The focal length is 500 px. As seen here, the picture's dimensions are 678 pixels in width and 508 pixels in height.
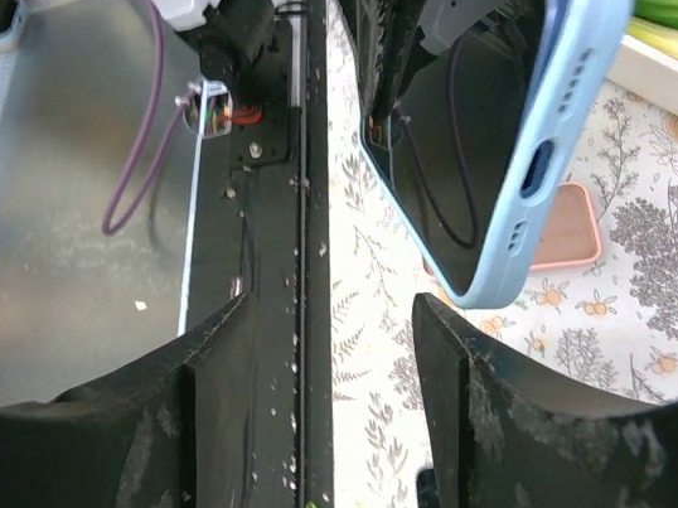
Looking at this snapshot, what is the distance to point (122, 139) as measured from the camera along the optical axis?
2.024 ft

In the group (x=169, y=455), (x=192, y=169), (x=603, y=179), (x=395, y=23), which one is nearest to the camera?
(x=169, y=455)

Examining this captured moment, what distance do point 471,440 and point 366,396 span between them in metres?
0.362

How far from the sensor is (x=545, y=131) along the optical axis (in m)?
0.089

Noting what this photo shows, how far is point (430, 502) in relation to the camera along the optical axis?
15.24 inches

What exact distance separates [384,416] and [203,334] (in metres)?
0.346

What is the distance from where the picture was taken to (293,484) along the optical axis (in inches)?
16.85

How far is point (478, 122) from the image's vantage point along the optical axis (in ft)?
0.378

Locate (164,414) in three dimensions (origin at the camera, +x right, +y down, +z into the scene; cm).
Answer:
(-2.6, 2.3, 7.3)

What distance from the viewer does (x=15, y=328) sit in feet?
1.862

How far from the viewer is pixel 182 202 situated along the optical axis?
1.829 ft

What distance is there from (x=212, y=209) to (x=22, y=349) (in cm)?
27.1

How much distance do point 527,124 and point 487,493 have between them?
0.209 ft

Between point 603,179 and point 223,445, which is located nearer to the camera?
point 223,445

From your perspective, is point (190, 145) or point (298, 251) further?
point (190, 145)

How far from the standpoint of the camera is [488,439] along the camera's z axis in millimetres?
75

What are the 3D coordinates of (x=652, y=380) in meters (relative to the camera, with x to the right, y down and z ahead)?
(0.240, 0.097, 0.378)
